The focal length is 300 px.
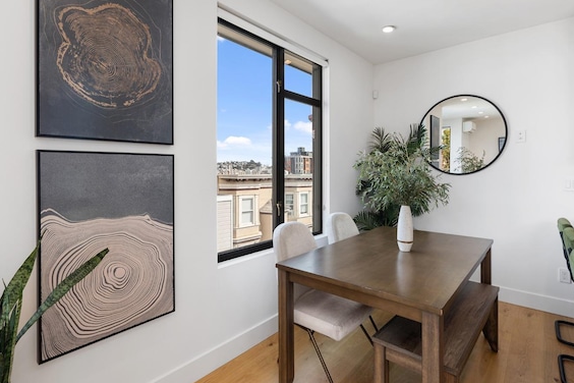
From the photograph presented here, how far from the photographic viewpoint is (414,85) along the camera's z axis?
3672 millimetres

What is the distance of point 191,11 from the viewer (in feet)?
6.36

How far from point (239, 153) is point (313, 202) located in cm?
114

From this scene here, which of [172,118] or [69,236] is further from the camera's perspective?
[172,118]

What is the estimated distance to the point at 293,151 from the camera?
2937 millimetres

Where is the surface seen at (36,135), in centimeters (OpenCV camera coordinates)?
(-112, -25, 138)

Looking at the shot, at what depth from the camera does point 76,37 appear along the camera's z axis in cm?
145

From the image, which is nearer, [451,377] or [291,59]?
[451,377]

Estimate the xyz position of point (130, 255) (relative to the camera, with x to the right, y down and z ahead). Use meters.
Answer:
(-0.85, 0.34, 1.67)

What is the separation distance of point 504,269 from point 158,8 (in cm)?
383

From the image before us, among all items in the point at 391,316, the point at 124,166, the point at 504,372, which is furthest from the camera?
the point at 391,316

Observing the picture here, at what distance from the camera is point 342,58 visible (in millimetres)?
3421

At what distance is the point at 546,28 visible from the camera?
285 centimetres

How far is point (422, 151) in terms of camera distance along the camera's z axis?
3416 mm

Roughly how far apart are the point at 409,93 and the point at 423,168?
208cm

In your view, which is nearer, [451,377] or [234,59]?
[451,377]

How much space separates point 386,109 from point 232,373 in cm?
338

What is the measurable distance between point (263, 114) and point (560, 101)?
280 centimetres

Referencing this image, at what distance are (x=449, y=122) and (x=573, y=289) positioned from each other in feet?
6.50

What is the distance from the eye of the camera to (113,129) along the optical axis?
159 centimetres

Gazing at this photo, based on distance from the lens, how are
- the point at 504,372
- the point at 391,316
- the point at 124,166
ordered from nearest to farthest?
the point at 124,166, the point at 504,372, the point at 391,316

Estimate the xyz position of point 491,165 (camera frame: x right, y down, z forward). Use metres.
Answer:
(2.17, -0.28, 3.20)

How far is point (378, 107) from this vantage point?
400 centimetres
